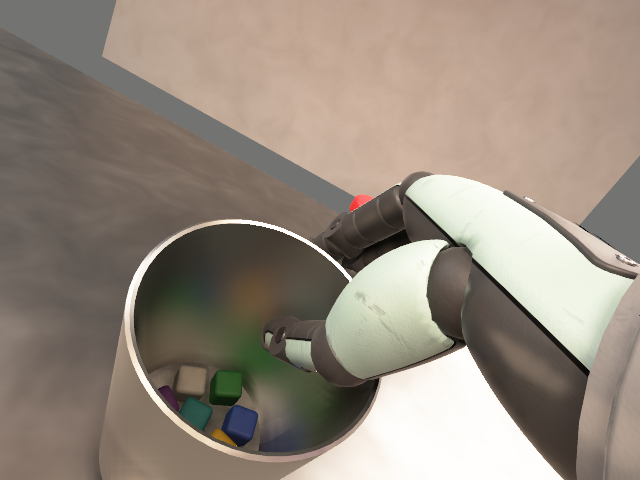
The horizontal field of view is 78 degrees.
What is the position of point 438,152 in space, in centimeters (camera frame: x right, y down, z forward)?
(115.3, -85.1, 384.5)

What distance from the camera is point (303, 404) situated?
145 mm

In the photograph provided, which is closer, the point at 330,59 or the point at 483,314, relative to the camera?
the point at 483,314

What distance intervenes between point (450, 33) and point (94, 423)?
13.148 ft

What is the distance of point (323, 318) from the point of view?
0.140 meters

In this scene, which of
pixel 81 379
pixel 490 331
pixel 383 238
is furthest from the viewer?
pixel 81 379

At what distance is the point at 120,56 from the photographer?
12.853 ft

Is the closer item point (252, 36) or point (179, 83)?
point (252, 36)

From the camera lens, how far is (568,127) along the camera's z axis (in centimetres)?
361.6

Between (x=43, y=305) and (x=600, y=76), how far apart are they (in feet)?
14.405

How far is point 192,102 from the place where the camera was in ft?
13.077

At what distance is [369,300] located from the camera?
0.277 feet

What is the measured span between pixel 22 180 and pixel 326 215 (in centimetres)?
32.9

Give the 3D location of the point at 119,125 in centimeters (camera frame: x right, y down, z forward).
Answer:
(-22.4, -12.8, 44.2)

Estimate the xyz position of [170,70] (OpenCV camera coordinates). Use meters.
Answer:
(-1.476, -1.673, 3.902)

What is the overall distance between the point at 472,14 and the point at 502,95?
742 mm

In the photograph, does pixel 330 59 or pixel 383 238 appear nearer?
pixel 383 238

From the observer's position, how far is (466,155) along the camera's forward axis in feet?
12.535

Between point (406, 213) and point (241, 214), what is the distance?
31.4 cm

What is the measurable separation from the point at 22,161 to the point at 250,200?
207 millimetres

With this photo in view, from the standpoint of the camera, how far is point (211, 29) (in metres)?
3.719

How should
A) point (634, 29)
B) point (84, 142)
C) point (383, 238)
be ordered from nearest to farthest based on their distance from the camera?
point (383, 238) < point (84, 142) < point (634, 29)

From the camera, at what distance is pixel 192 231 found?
112 millimetres
